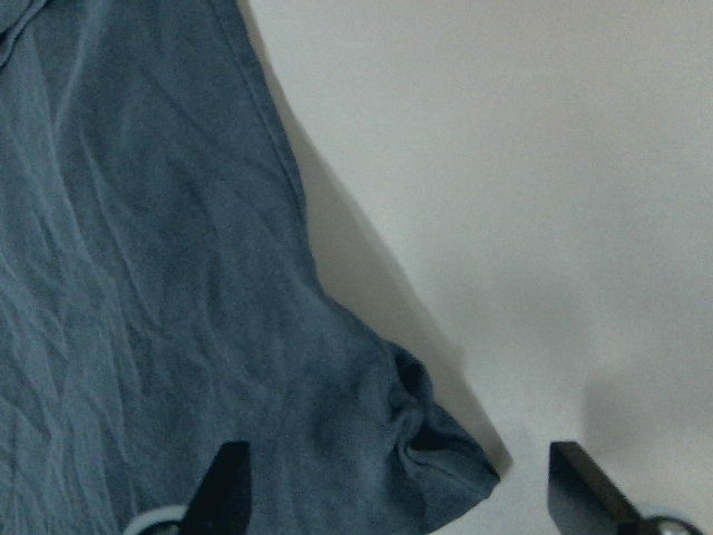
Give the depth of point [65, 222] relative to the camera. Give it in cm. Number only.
20.4
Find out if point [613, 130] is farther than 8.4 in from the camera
no
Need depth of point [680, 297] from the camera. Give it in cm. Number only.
14.9
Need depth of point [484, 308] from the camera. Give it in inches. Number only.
6.6
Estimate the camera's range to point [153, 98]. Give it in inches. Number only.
7.7
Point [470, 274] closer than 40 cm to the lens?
yes
